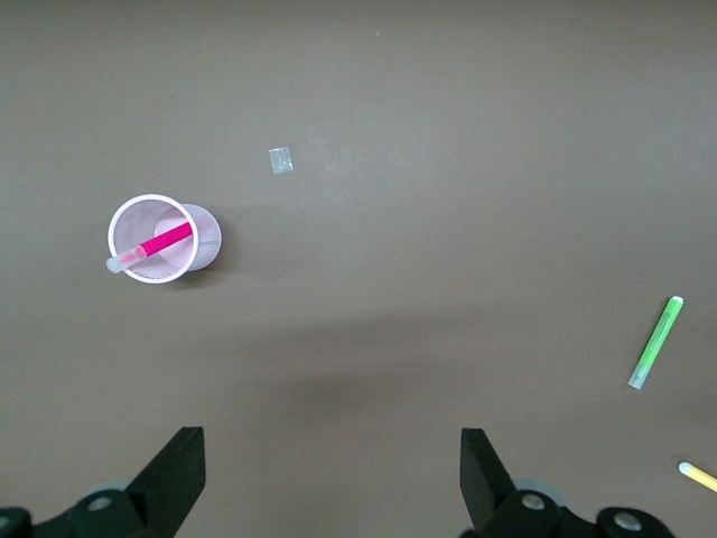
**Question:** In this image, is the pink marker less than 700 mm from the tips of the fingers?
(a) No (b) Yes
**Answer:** b

